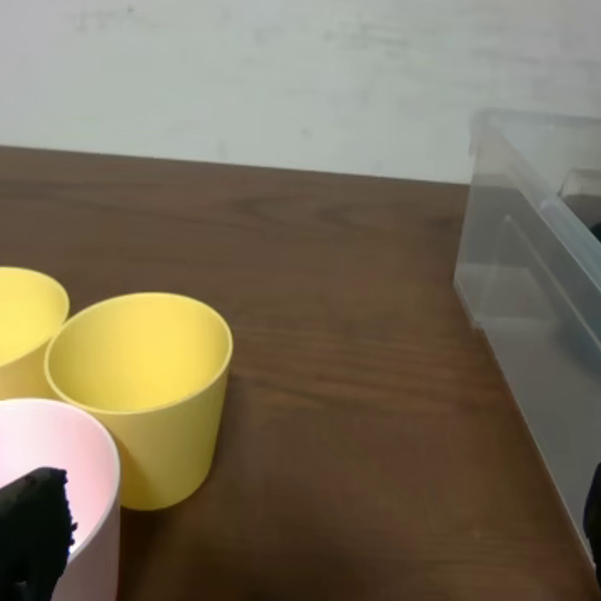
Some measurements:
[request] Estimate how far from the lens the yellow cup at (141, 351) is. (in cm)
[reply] 27.4 centimetres.
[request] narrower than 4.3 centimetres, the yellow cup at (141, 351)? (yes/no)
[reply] No.
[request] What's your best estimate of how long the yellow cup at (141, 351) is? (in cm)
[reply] 9.5 centimetres.
